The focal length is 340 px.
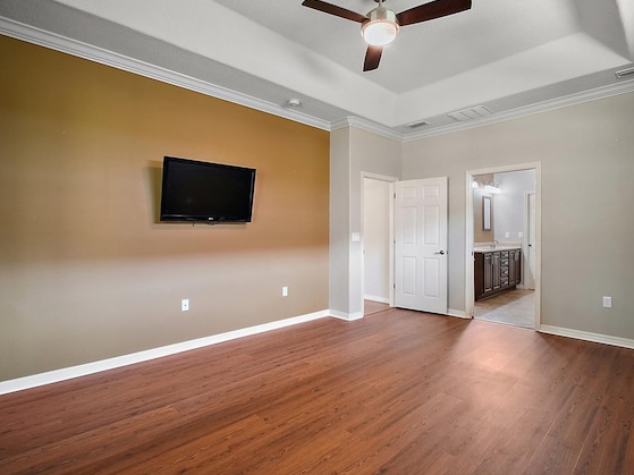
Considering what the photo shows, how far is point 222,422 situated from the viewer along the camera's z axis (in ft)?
7.56

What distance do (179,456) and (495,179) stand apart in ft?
26.8

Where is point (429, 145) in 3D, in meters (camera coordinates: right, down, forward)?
(1.82, -1.49, 5.42)

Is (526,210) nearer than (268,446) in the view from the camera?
No

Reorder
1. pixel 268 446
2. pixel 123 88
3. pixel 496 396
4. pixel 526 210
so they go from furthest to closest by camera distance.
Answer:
pixel 526 210 → pixel 123 88 → pixel 496 396 → pixel 268 446

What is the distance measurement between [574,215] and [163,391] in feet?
15.7

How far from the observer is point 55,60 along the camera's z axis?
116 inches

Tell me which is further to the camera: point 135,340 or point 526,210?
point 526,210

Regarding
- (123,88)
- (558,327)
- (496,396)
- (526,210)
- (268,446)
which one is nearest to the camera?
(268,446)

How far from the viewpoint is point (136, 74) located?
335 centimetres

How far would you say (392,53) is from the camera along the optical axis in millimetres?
3908

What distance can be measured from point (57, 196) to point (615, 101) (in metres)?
5.83

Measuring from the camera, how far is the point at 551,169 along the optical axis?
421 centimetres

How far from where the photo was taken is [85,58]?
307 cm

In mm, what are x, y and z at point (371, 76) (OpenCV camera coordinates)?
(725, -2134, 4464)

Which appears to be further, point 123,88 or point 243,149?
point 243,149

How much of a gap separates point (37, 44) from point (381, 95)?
12.6 ft

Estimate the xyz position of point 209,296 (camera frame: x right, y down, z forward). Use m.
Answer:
(-1.22, 0.67, 3.86)

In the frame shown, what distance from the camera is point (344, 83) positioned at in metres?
4.35

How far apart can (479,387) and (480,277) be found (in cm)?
365

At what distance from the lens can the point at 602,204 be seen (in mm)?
3838

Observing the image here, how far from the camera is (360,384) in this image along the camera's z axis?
2.84m

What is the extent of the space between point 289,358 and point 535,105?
14.3ft
